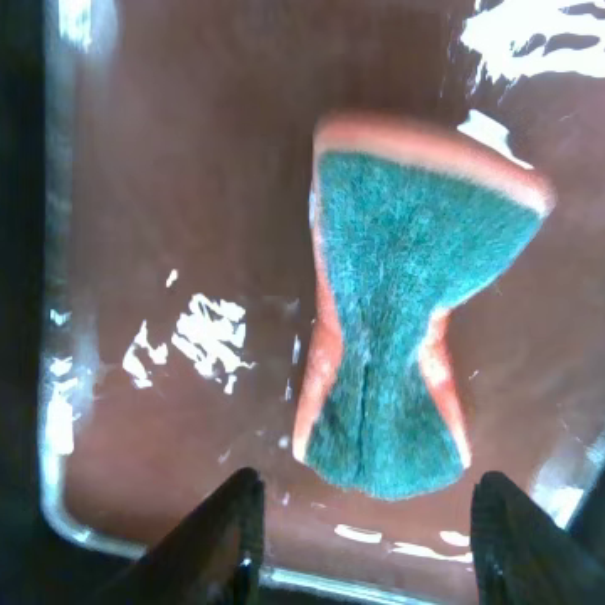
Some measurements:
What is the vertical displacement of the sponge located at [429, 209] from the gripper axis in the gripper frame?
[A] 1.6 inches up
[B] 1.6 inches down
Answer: [A]
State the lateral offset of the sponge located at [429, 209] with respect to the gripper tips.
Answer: 0.5 inches to the right
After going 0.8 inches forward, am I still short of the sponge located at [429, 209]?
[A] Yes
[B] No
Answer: [A]
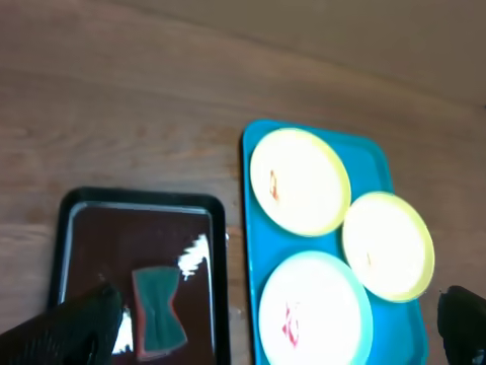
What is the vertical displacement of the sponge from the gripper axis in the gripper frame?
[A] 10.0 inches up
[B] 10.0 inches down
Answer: [B]
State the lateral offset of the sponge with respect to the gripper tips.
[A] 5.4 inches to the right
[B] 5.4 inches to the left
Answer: [B]
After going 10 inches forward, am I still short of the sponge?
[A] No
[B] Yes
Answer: [A]
